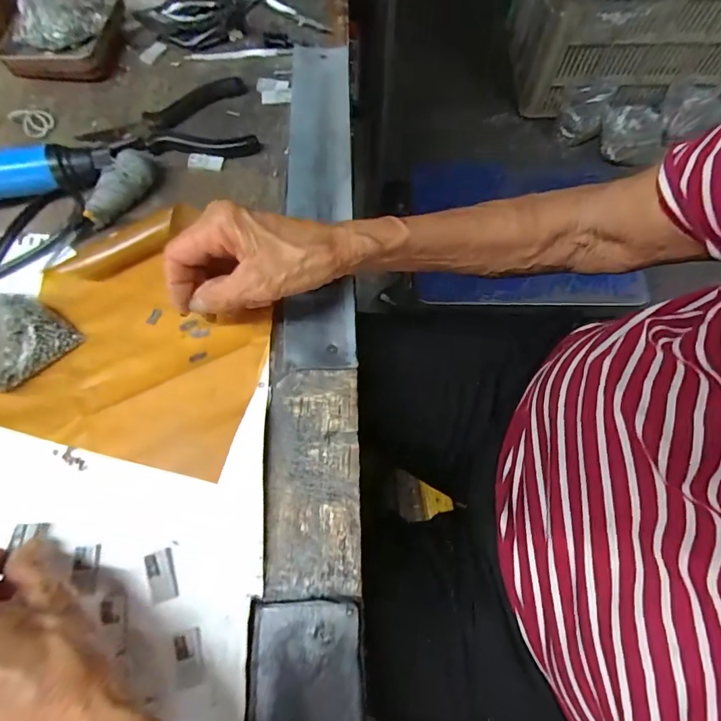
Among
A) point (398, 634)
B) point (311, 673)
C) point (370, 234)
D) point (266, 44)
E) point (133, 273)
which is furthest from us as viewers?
point (266, 44)

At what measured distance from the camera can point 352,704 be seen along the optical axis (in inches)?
8.63

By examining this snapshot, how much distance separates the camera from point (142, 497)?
26.6cm

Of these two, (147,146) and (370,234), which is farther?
(147,146)

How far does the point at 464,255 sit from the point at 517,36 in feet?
3.94

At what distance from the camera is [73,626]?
191mm

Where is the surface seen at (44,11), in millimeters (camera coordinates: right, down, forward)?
(-301, -332, 412)

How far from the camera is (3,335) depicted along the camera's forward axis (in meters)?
0.30

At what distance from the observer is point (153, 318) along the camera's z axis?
31.5cm

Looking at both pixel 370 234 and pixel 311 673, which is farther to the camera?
pixel 370 234

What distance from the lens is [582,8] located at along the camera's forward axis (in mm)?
1055

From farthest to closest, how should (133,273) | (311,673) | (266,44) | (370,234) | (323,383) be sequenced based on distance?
(266,44), (133,273), (323,383), (370,234), (311,673)

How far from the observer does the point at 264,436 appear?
0.931ft

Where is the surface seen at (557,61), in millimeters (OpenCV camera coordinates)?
(538, -817, 1183)

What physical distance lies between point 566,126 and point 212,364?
140.4 cm

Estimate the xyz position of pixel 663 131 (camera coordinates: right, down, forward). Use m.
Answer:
(0.846, -0.637, 1.207)

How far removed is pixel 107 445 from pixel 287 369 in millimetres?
123

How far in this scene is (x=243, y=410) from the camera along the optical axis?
0.29m

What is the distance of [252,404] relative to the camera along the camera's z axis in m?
0.29

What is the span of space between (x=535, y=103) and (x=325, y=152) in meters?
1.24

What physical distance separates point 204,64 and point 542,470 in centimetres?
49.1

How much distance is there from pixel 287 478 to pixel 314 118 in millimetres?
318
